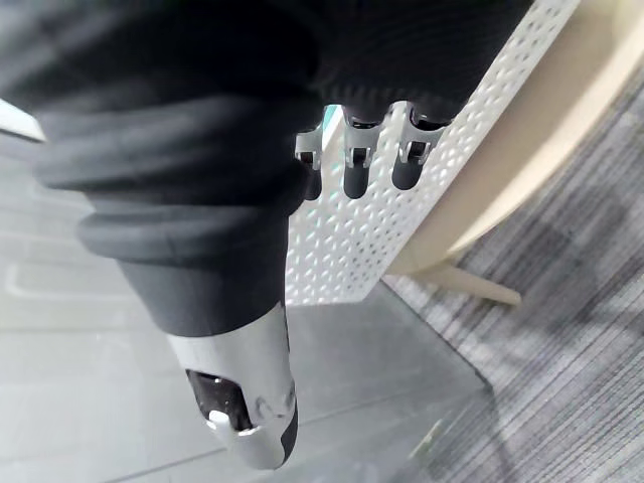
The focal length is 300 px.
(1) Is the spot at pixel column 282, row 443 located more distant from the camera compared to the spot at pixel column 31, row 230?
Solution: no
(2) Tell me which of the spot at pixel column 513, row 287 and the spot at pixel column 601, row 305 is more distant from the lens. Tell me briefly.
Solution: Looks like the spot at pixel column 513, row 287.
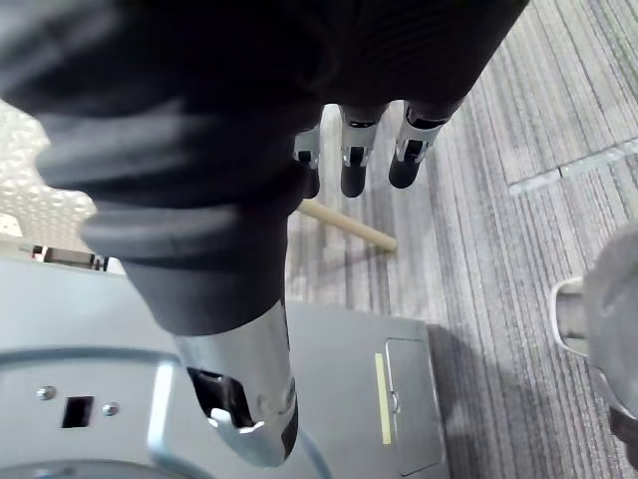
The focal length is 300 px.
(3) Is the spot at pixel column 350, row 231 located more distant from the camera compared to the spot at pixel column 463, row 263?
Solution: yes
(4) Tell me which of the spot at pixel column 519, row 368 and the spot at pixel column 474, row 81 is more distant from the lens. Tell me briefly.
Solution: Looks like the spot at pixel column 519, row 368.
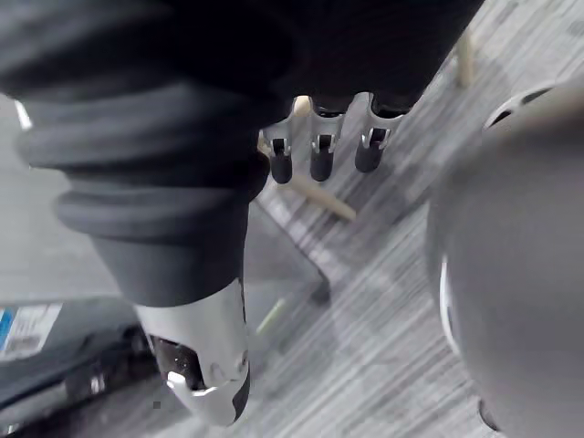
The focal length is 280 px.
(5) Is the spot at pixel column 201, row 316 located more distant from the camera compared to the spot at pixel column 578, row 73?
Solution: no
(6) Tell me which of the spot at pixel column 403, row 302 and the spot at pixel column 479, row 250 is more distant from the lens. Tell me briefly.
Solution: Looks like the spot at pixel column 403, row 302.
